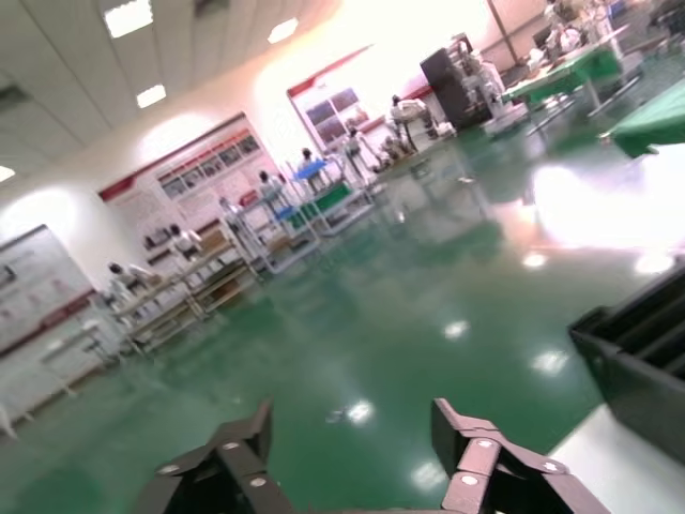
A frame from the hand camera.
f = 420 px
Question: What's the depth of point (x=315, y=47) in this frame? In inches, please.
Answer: 302.5 inches.

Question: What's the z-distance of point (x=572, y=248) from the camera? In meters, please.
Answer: 2.583 meters.

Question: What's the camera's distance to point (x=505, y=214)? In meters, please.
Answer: 3.688 meters.

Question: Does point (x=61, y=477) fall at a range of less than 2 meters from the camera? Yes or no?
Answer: No.

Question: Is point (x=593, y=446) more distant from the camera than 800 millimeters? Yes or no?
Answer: No.

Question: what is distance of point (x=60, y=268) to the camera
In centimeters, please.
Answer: 640.1 centimeters.

